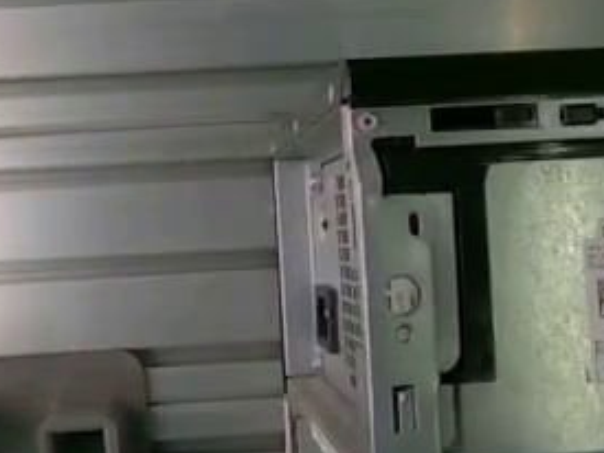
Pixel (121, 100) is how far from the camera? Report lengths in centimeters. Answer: 37.0
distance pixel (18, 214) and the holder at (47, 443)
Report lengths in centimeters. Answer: 10.0
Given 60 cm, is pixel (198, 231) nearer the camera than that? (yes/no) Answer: Yes.
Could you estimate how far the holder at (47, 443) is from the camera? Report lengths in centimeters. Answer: 32.0
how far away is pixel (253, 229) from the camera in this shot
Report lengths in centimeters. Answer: 37.7
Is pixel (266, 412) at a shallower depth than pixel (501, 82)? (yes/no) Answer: No.
